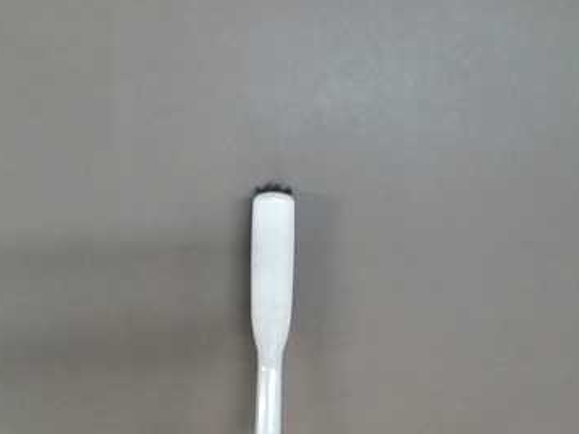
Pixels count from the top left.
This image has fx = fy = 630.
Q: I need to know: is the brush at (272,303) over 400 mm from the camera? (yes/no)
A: Yes.
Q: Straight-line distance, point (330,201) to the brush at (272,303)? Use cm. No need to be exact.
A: 12
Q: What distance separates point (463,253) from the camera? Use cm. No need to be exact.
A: 63
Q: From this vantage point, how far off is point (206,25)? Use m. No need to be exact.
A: 0.59
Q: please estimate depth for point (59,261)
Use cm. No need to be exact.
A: 62
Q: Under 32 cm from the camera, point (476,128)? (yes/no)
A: No.
